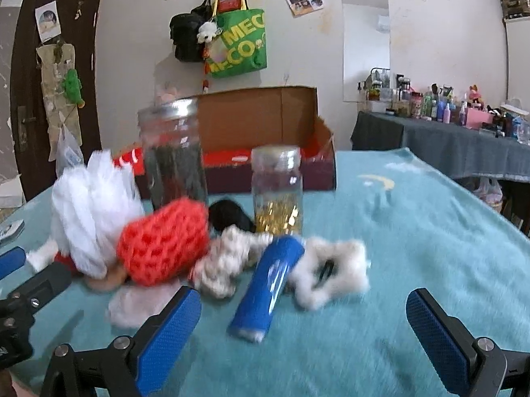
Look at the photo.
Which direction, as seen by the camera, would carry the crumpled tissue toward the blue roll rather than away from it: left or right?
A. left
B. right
B.
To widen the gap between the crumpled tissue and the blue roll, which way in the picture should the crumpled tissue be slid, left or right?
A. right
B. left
B.
